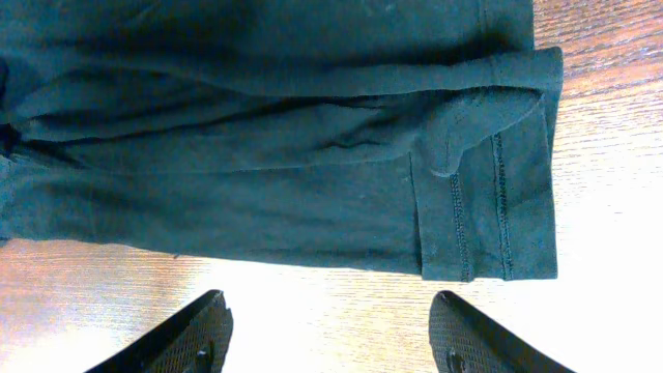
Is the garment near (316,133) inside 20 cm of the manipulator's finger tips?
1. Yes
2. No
1
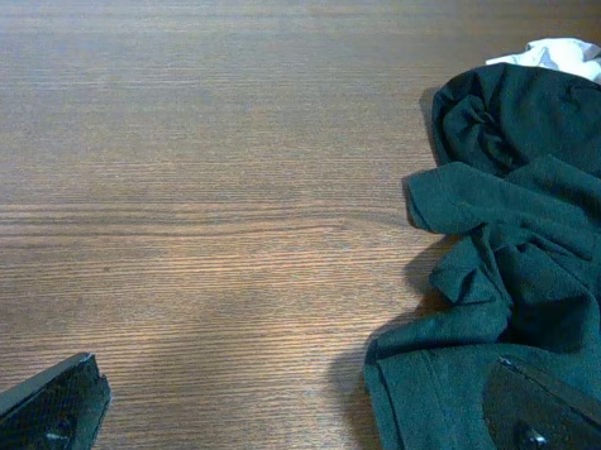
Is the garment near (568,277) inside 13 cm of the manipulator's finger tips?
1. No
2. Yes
1
